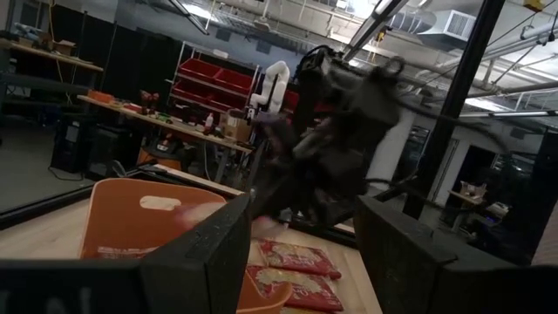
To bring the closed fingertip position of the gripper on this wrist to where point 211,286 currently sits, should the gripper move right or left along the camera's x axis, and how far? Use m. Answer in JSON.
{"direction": "left", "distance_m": 0.025}

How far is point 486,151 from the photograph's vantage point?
14.829 feet

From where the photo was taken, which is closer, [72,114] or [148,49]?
[72,114]

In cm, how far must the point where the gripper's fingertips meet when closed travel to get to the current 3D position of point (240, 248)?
3.4

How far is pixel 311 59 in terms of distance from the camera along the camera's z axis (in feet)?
1.975

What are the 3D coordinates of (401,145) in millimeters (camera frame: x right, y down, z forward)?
(1997, -240, 4666)

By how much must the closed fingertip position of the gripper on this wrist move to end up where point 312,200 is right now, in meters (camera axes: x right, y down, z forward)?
(0.032, 0.035, 0.267)

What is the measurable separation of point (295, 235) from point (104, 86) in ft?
13.425

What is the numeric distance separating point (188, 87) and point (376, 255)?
3.865 m

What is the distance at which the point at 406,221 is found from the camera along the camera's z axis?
79 millimetres

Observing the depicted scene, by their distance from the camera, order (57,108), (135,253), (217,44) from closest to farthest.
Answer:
(135,253) < (57,108) < (217,44)

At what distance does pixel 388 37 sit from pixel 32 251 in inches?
177.01

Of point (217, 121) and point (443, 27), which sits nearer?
point (443, 27)

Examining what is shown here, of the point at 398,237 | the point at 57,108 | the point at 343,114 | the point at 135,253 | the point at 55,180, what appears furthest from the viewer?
the point at 57,108

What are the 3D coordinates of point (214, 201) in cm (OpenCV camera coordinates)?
(-11.0, 7.0, 46.6)

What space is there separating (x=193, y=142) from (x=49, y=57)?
6.673ft

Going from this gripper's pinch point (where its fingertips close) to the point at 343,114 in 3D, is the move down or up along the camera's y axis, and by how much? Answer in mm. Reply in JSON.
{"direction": "up", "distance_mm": 75}

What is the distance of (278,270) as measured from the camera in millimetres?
533

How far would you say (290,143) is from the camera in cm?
33.4

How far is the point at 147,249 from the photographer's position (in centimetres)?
43.5

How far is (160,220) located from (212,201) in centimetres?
8.4

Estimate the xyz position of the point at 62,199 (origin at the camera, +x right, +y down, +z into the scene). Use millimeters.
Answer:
(-398, 72, 509)

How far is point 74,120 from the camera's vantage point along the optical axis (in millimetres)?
2836

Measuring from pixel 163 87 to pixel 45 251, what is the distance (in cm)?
393.5

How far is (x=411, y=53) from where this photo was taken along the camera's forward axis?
397.8cm

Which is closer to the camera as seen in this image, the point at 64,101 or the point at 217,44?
the point at 64,101

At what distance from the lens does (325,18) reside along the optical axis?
420.5 cm
